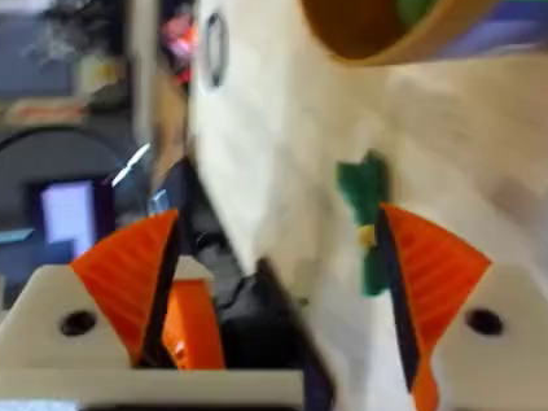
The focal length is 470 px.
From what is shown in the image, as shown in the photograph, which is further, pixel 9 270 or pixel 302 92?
pixel 9 270

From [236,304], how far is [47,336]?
1.567ft

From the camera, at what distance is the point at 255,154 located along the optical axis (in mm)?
573

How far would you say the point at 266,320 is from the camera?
0.494 metres

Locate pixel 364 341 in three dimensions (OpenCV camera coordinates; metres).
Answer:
(0.072, 0.109, 0.383)

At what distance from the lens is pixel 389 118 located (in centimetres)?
32.7

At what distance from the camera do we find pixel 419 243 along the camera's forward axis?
136 mm

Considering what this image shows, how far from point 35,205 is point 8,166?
109.3cm

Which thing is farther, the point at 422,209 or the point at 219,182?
the point at 219,182

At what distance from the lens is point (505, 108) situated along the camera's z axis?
0.240 meters

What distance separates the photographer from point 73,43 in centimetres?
333.9

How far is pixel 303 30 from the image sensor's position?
43.3cm

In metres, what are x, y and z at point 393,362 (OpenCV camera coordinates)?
(0.087, 0.115, 0.349)

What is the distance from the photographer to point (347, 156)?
1.253ft

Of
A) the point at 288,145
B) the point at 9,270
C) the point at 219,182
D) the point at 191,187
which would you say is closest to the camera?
the point at 288,145

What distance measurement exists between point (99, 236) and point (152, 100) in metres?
0.787

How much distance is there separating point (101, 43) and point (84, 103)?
0.494 meters

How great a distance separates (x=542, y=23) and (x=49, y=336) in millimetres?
188

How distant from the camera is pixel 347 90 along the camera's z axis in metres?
0.374

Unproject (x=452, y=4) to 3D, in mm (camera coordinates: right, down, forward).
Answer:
(52, -58, 137)

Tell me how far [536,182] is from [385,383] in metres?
0.201

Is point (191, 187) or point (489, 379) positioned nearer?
point (489, 379)

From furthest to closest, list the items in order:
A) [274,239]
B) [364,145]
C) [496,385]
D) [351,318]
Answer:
[274,239] → [351,318] → [364,145] → [496,385]
